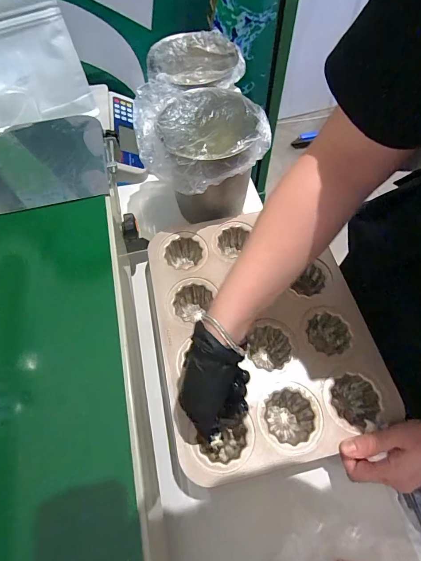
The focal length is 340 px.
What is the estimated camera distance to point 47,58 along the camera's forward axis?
19.77 inches

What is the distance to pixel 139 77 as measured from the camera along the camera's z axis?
2.202 feet

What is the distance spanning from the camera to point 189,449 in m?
0.385

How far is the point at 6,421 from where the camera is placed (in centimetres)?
76.0

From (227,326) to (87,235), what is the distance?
32.40 inches

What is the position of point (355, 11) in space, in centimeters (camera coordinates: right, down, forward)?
(68.3, -126.8, 146.0)

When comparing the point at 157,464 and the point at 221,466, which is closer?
the point at 221,466

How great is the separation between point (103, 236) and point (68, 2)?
0.624 metres

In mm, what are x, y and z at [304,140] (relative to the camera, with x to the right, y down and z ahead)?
(447, -674, 1542)

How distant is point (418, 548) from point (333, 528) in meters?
0.087

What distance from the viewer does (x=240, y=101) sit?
432mm

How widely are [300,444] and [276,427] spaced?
0.170ft

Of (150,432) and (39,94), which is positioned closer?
(150,432)

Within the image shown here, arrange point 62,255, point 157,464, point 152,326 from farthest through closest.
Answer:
point 62,255
point 152,326
point 157,464

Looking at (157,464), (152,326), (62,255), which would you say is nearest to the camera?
(157,464)

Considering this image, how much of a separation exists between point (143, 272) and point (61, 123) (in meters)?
0.241

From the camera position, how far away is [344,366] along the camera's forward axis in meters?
0.409

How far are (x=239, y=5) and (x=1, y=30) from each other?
1.343 ft

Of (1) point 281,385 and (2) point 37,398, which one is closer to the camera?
(1) point 281,385

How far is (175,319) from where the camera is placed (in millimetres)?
438

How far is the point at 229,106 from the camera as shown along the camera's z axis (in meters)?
0.433

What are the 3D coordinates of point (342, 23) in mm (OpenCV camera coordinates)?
(639, -1247, 1505)

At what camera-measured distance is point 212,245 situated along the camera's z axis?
0.489 m
